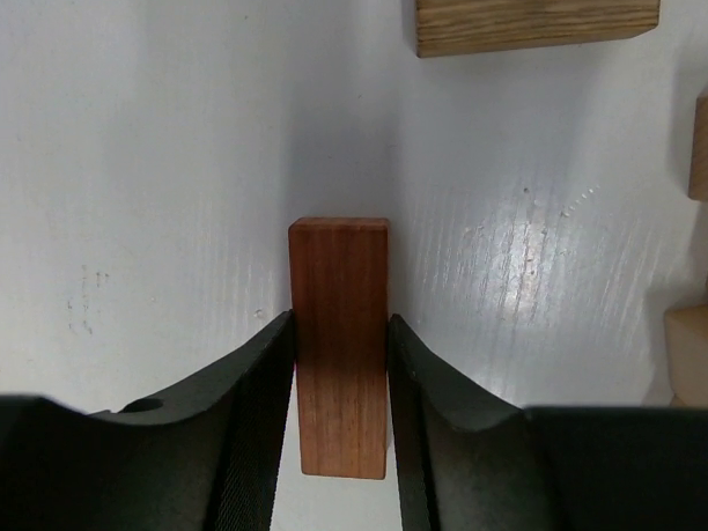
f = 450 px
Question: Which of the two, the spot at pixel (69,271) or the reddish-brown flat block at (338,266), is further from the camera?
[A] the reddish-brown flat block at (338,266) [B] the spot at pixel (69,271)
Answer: [B]

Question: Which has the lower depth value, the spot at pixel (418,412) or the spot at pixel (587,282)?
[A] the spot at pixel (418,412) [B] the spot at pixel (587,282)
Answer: [A]

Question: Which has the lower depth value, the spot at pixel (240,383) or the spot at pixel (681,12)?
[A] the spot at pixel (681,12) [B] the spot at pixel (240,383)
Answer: [B]

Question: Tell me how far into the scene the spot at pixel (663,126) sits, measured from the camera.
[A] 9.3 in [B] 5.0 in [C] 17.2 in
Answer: [B]

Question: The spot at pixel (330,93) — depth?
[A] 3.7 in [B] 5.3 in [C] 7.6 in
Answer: [B]

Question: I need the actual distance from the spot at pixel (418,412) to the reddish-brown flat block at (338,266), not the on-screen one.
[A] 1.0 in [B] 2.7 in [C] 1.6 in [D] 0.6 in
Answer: [B]

